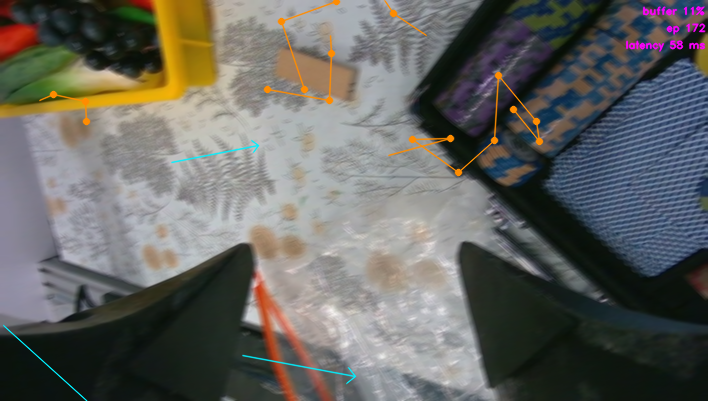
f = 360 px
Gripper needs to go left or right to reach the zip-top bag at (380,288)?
Right.
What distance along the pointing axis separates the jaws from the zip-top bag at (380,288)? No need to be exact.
Approx. 3 in.
